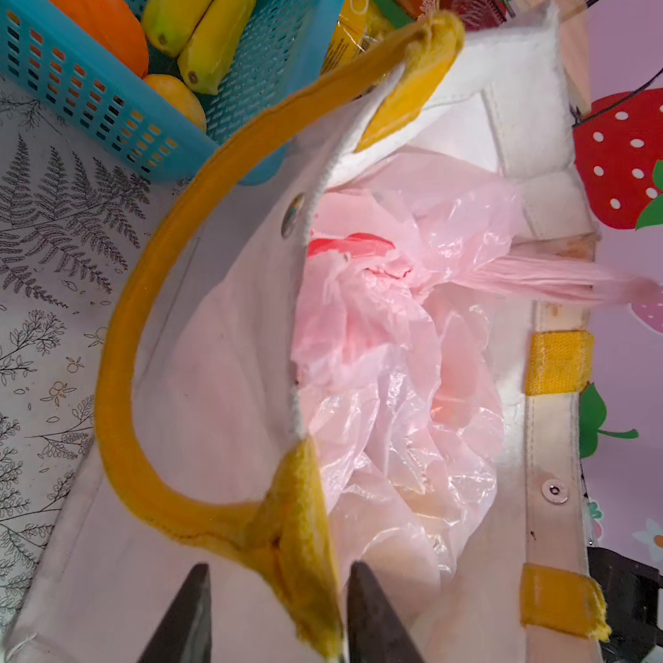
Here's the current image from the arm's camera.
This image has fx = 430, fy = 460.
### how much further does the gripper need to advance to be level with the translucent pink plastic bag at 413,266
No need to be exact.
15cm

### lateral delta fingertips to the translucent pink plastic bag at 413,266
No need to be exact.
7cm to the right

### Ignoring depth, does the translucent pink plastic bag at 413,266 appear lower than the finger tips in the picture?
no

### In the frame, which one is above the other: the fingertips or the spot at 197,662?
the fingertips

